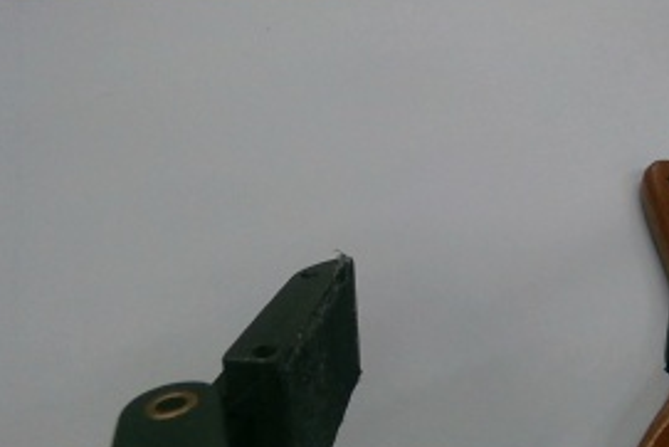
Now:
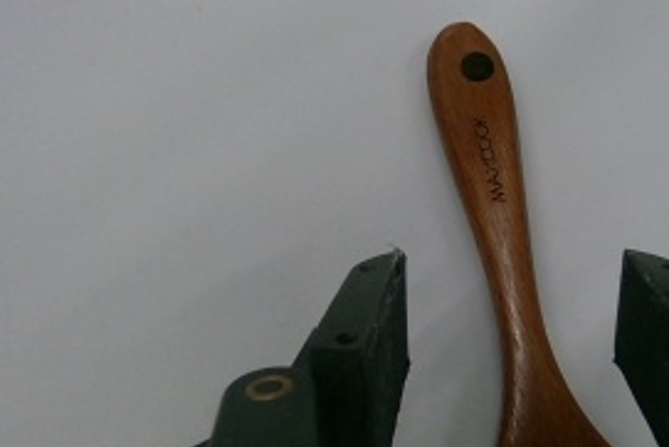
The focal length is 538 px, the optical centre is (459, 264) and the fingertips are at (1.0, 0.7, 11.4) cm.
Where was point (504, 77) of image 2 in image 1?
out of view
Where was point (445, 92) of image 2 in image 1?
[658, 188]
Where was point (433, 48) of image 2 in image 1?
[648, 169]
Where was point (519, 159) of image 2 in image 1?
out of view
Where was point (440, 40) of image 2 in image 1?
[656, 164]
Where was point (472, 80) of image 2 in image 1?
out of view
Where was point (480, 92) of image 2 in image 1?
out of view
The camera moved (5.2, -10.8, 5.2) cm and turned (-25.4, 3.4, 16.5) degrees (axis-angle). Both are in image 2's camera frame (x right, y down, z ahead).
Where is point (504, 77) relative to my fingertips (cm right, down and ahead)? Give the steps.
Match in image 1: out of view, so can't triangulate
Depth ≈ 15.4 cm
Right of the camera = (x − centre x) × depth / focal length = (504 − 459) × 15.4 / 538 = 1.3 cm
Down from the camera = (y − centre y) × depth / focal length = (77 − 264) × 15.4 / 538 = -5.4 cm
Offset = (right, down, depth) − fingertips = (1.3, -5.4, 15.4) − (1.0, 0.7, 11.4) = (0.3, -6.1, 4.0) cm
Between the fingers? no
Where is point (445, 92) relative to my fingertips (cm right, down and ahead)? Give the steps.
Match in image 1: (658, 188)
Lens distortion: small
With the camera's turn undone = (658, 188) rotated by (25.4, -3.4, -16.5) degrees = (586, -148)
Parallax in y = -148 − 92 = -240 px
Pixels from centre = -148 − 264 = -412 px
Depth = (focal length × move down − pixels from centre × move ahead) / parallax = (538 × (-10.8) − (-412) × 5.2) / (-240) = (-5810.4 − (-2142.4)) / (-240) = -3668 / (-240) = 15.3 cm
Right of the camera = (x − centre x) × depth / focal length = (445 − 459) × 15.3 / 538 = -0.4 cm
Down from the camera = (y − centre y) × depth / focal length = (92 − 264) × 15.3 / 538 = -4.9 cm
Offset = (right, down, depth) − fingertips = (-0.4, -4.9, 15.3) − (1.0, 0.7, 11.4) = (-1.4, -5.6, 3.9) cm
Between the fingers? no
